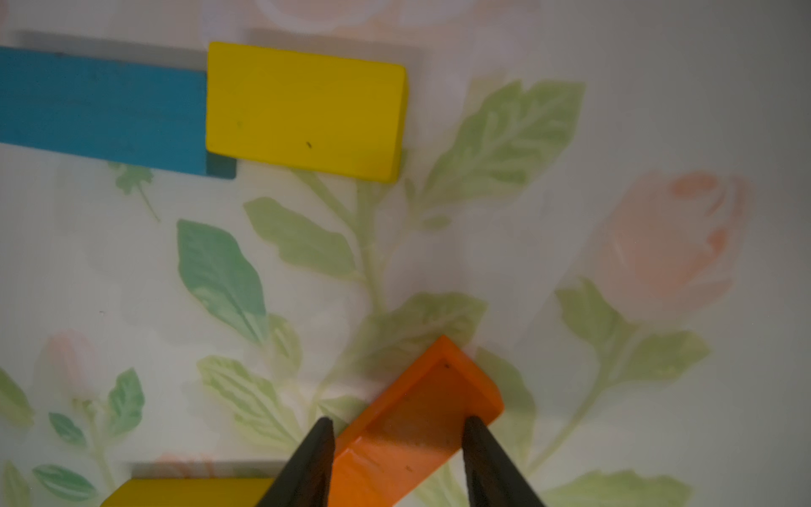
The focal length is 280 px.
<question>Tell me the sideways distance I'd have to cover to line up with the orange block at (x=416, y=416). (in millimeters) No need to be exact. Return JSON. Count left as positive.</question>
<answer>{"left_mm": -5}</answer>
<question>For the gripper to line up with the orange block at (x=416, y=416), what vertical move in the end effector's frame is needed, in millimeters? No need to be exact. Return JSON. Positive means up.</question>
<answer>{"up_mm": 2}</answer>
